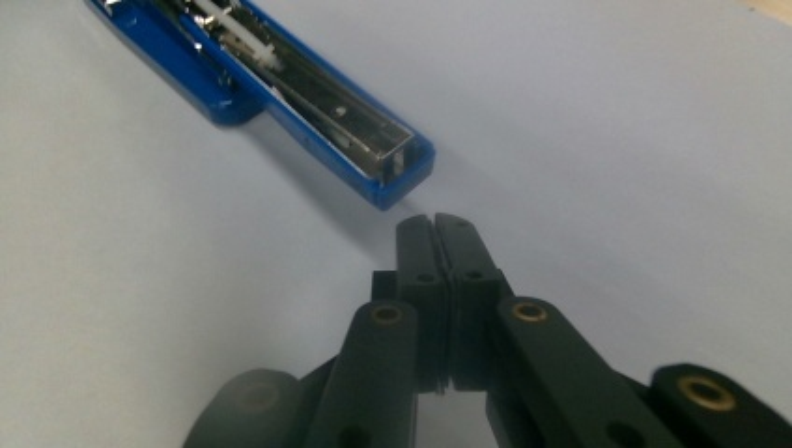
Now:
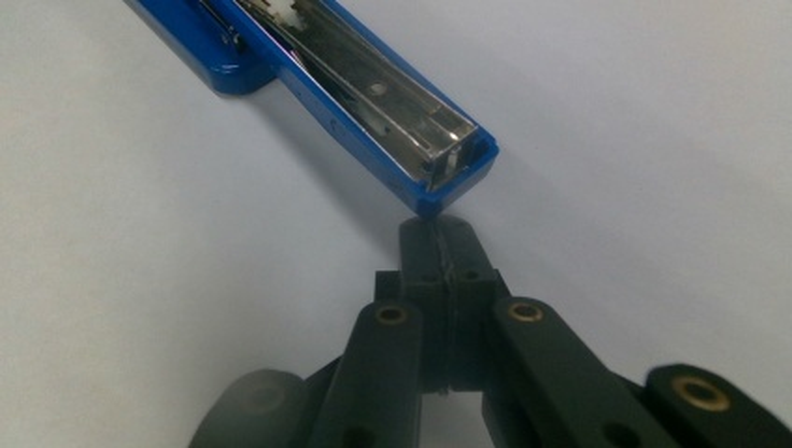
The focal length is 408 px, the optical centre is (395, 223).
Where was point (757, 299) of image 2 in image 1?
[669, 264]
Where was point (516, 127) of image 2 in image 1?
[465, 137]
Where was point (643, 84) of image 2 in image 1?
[572, 96]
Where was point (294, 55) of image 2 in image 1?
[274, 89]
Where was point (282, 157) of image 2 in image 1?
[271, 173]
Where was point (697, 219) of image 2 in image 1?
[619, 202]
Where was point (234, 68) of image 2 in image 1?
[228, 103]
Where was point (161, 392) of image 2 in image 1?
[177, 365]
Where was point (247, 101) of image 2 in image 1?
[241, 130]
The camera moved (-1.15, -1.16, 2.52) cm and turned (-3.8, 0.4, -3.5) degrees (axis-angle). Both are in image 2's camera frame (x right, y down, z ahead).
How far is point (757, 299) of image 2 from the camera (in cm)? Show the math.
Match in image 1: (669, 264)
Lens distortion: small
With the camera's turn undone = (669, 264) rotated by (3.8, -0.4, 3.5) degrees = (661, 253)
Shift in x = 661 − 757 = -96 px
Pixels from centre = 661 − 395 = 266 px
Depth = (focal length × move right − pixels from centre × move ahead) / shift = (408 × (-1.15) − 266 × 2.52) / (-96) = (-469.2 − 670.32) / (-96) = -1139.52 / (-96) = 11.9 cm
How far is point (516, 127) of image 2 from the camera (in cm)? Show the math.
Match in image 1: (465, 137)
Lens distortion: small
With the camera's turn undone = (465, 137) rotated by (3.8, -0.4, 3.5) degrees = (469, 113)
Shift in x = 469 − 516 = -47 px
Pixels from centre = 469 − 395 = 74 px
Depth = (focal length × move right − pixels from centre × move ahead) / shift = (408 × (-1.15) − 74 × 2.52) / (-47) = (-469.2 − 186.48) / (-47) = -655.68 / (-47) = 14.0 cm
